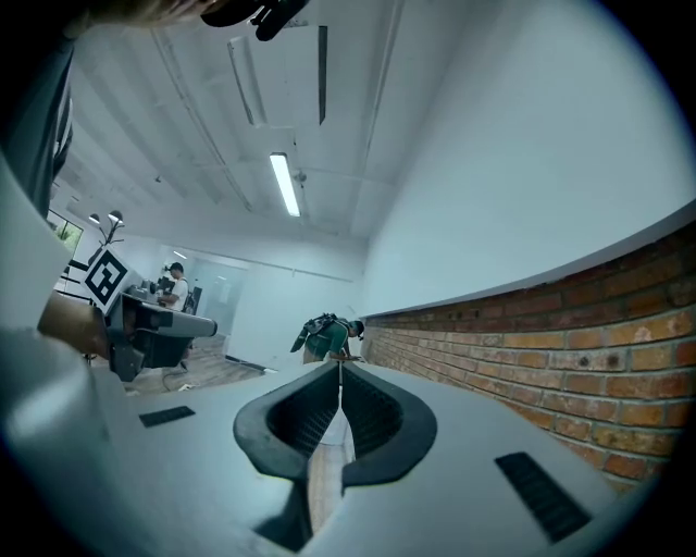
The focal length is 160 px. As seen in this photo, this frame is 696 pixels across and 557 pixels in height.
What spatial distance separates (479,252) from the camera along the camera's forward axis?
53.0cm

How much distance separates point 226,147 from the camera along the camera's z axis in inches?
73.58

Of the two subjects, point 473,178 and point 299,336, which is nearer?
point 473,178

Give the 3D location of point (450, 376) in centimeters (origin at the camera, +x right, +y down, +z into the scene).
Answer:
(52.4, 48.7, 67.6)

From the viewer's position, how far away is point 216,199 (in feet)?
10.44

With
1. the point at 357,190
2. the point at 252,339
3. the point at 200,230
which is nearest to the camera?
the point at 357,190

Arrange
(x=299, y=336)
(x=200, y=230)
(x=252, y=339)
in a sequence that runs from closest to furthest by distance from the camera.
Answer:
(x=299, y=336) < (x=252, y=339) < (x=200, y=230)

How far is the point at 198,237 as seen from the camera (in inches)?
124.61

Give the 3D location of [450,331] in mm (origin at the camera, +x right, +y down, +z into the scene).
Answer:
(564, 276, 784)

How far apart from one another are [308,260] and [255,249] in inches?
48.49

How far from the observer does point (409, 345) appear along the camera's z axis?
47.58 inches

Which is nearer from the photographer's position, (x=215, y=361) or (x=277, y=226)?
(x=215, y=361)

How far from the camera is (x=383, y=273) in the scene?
1.90 meters

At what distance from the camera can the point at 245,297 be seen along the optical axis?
305.1 centimetres

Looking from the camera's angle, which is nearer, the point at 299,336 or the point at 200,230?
the point at 299,336

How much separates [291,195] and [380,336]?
7.717 feet

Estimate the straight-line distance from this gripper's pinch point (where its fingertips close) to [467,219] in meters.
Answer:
0.81

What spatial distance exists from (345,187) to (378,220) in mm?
791

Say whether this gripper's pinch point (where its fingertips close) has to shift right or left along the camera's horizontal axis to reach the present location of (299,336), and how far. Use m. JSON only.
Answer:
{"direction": "left", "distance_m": 0.658}

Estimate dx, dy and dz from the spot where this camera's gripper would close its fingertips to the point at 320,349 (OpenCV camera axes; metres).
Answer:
(-0.339, 0.853, 1.926)

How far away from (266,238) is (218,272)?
1386 millimetres

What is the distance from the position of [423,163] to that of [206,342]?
4.98 meters

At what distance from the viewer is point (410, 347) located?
46.55 inches

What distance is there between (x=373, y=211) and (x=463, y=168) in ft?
7.07

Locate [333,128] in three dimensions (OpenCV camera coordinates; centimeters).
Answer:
(-16.3, -184.3, 157.3)

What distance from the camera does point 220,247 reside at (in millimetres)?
3189

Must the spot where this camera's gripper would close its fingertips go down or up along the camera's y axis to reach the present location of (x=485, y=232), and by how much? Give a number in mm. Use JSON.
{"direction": "up", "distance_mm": 236}
